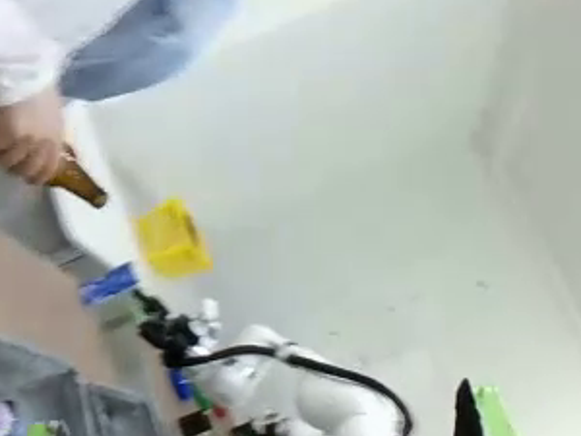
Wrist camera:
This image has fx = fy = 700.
camera to the point at (2, 76) longer than camera to the point at (465, 103)? (yes/no)

No.

Estimate, in the real 3D scene, the distance from the point at (397, 281) to the point at (2, 76). [feet] Leave out the unit.

11.1

Can you tell how far the point at (194, 88) is from the camera, in feet? Leave out the unit.

8.7

